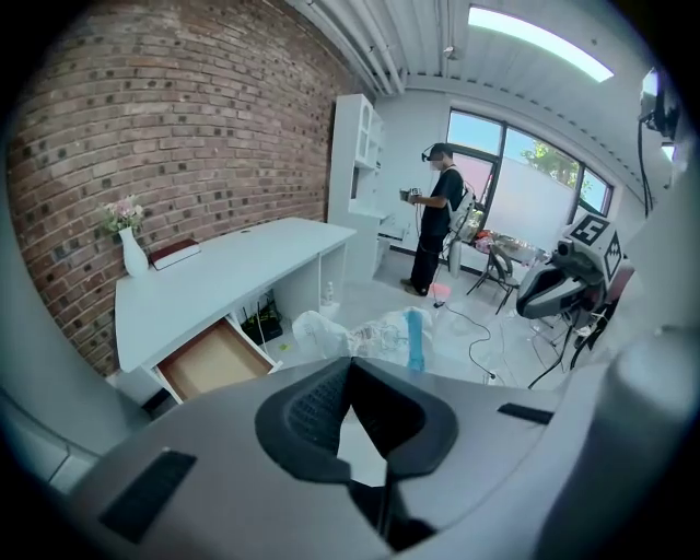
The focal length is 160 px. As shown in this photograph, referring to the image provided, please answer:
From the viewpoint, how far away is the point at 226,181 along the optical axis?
31.96 inches

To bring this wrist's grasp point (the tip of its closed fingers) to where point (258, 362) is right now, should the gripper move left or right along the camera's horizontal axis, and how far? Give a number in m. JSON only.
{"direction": "left", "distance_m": 0.373}

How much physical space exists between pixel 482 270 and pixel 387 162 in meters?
2.745

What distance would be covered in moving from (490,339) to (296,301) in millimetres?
1936

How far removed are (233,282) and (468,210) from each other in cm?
194.1

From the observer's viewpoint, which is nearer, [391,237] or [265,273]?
[265,273]

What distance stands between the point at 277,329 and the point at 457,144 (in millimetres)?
3959

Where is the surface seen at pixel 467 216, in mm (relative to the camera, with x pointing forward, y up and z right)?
(1420, 606, 1142)

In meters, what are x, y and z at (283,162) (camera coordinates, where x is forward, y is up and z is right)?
(1.179, 0.965, -0.592)

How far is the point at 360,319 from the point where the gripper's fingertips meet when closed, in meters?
1.477

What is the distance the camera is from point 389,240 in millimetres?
1741

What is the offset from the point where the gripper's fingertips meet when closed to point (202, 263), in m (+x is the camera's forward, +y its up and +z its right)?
(0.486, 0.113, -0.690)

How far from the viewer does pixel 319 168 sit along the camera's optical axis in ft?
5.410

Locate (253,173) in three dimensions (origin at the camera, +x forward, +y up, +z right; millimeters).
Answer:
(965, 737, -719)

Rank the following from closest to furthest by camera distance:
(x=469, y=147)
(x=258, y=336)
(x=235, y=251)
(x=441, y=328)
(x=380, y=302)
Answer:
(x=235, y=251)
(x=258, y=336)
(x=441, y=328)
(x=380, y=302)
(x=469, y=147)

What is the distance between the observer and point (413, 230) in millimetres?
2988

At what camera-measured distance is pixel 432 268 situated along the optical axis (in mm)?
1798

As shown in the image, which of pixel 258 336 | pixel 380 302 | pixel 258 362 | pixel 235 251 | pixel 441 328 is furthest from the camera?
pixel 380 302

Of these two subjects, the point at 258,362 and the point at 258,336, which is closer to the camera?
the point at 258,362

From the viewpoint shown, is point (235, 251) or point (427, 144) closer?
point (235, 251)

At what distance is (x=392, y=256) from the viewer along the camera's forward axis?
2926mm

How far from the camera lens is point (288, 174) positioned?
1279 millimetres

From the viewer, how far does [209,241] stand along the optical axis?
798mm

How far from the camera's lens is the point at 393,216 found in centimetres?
228.8

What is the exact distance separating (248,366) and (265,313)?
91.9 cm

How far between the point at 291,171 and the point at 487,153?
339.8 cm

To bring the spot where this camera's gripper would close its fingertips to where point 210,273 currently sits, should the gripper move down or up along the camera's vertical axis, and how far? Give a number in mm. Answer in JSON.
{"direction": "up", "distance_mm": 62}
